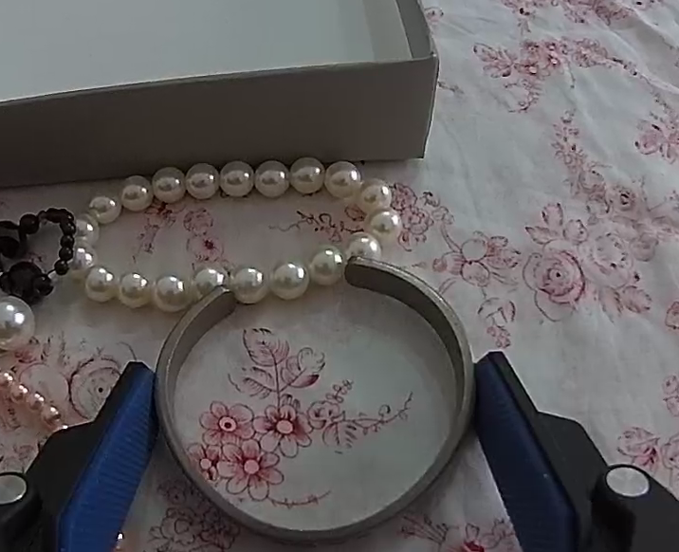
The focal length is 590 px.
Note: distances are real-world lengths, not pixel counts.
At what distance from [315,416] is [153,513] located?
0.131ft

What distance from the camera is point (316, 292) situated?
13.9cm

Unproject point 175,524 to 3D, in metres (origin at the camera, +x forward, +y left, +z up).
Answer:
(0.108, 0.032, -0.051)

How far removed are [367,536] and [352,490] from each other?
0.033 feet

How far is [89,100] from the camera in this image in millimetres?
128

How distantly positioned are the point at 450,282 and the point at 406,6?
84 millimetres

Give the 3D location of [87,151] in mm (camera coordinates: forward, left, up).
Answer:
(144, 67, 33)

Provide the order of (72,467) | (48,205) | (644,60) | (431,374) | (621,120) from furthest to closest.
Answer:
1. (644,60)
2. (621,120)
3. (48,205)
4. (431,374)
5. (72,467)

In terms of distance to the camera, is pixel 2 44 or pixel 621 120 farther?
pixel 2 44

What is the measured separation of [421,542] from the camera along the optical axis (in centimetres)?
10.7

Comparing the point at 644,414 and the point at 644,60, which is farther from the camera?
the point at 644,60

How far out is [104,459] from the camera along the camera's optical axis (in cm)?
8.7

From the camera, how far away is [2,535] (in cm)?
6.4

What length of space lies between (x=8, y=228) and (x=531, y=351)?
0.14 metres

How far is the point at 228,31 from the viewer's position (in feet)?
0.64

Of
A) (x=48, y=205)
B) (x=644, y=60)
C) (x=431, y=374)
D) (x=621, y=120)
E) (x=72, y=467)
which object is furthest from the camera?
(x=644, y=60)

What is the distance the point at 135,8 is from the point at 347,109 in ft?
0.41

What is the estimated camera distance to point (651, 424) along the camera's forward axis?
0.12 metres

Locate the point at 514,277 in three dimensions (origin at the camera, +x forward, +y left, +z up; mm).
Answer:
(141, -43, -1)

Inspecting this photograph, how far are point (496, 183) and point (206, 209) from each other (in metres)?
0.08

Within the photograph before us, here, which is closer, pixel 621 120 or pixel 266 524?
pixel 266 524

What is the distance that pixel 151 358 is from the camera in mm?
128

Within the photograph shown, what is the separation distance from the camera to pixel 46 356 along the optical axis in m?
0.13
